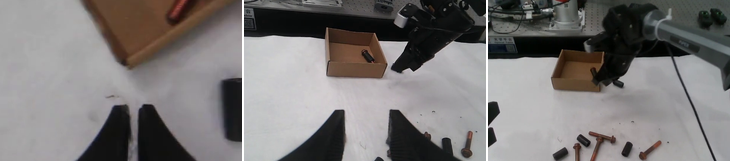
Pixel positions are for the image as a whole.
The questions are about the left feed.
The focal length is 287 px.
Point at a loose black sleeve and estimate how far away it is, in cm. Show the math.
Pixel: (239, 109)
Edges: (237, 78), (241, 142)
Size in pixels = sqrt((241 - 237)**2 + (142 - 78)**2) = 64 px
Real size ~ 3.6 cm
Depth = focal length * real size / size in pixels = 287 * 3.6 / 64 = 16.1 cm
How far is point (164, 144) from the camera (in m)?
0.086
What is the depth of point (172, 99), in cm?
17.9
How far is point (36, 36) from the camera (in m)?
0.183
